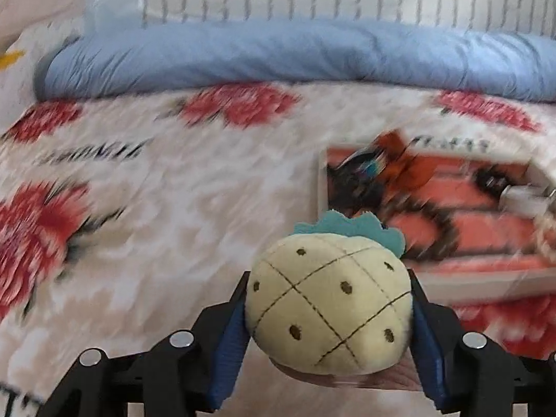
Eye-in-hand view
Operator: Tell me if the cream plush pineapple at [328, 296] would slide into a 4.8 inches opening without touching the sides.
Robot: yes
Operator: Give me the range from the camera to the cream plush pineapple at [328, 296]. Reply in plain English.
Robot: Seen from the camera, the cream plush pineapple at [328, 296] lies at a depth of 3.6 inches.
